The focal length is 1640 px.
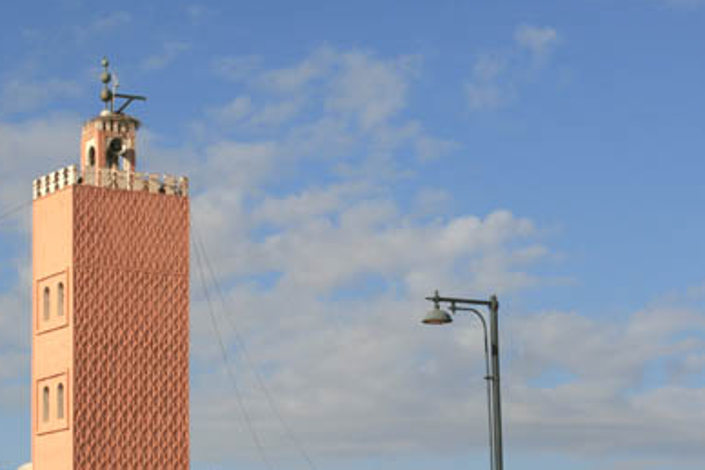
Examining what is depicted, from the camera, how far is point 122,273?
4341 cm

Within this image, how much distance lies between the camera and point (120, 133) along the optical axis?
45.0 meters

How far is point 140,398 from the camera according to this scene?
4288cm

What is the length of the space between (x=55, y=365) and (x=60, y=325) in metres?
1.06

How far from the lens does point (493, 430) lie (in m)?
24.3

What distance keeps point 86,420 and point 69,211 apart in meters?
5.55

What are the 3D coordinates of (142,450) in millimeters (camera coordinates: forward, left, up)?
(42542, 5469, -5637)

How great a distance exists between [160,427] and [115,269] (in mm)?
4355

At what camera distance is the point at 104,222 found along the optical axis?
43450 mm

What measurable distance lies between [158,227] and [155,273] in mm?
1270

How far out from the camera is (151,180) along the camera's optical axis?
44500mm

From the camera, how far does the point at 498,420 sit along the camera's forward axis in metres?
24.3

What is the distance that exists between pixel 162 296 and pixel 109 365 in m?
2.49

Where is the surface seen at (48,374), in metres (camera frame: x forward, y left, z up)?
(43.16, 8.06, -3.70)

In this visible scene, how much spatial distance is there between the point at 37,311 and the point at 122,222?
3.38m

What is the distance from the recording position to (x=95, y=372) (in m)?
42.4

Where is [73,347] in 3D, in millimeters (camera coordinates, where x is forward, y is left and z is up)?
(42308, 7232, -2920)

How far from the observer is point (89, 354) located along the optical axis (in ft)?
139
